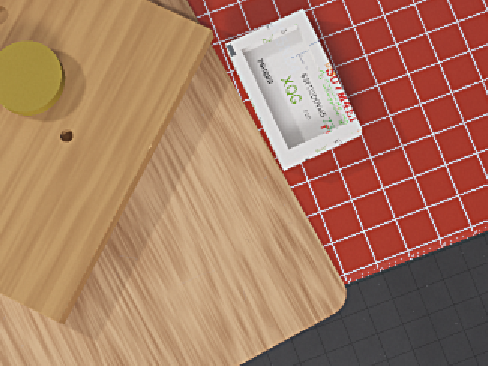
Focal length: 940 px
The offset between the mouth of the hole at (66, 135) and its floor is 0.005 meters.
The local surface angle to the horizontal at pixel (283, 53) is 0 degrees.
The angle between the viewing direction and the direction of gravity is 13 degrees.
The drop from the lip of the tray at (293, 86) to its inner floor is 0.008 meters.
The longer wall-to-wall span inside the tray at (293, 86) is 0.070 meters.
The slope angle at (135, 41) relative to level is 0 degrees.
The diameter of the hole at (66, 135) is 0.008 meters.
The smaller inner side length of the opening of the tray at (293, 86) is 0.038 meters.
